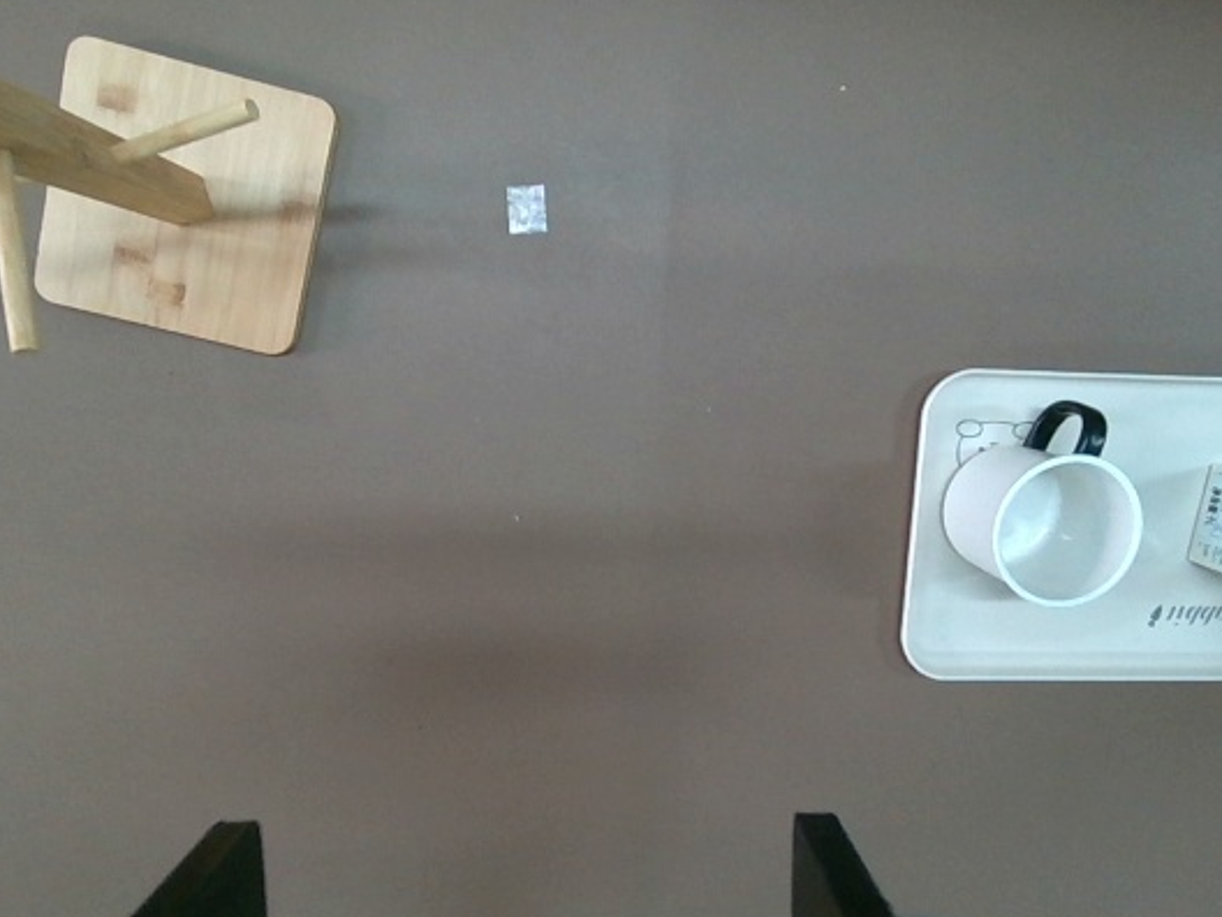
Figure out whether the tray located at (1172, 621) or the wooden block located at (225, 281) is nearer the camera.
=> the wooden block
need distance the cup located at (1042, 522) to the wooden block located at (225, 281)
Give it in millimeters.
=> 574 mm
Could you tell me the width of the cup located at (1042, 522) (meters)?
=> 0.101 m
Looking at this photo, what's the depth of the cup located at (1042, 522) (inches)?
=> 24.8 in
